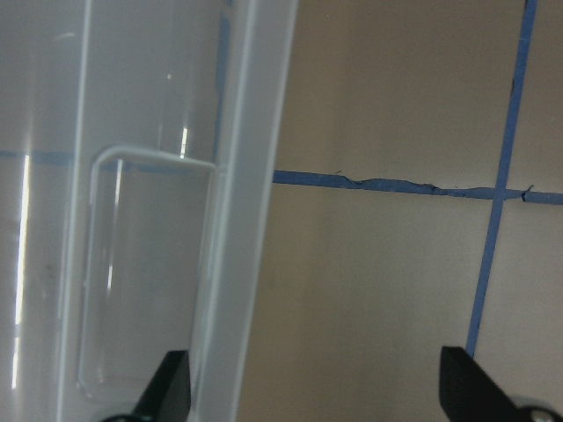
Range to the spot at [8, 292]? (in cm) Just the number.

30.5

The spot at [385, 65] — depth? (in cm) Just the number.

31.4

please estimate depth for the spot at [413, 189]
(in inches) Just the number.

13.2

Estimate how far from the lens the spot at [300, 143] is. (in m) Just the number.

0.316

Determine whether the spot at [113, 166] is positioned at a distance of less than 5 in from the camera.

no

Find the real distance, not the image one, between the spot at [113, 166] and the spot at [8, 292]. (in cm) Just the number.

12.5

